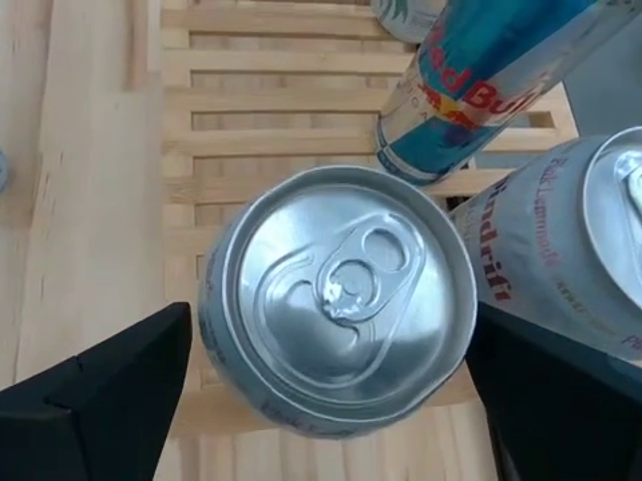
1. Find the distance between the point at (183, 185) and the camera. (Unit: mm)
220
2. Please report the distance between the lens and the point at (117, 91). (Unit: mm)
406
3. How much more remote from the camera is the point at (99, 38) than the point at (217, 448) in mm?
82
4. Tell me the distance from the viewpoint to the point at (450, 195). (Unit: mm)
249
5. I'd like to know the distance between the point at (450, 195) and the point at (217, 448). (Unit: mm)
260
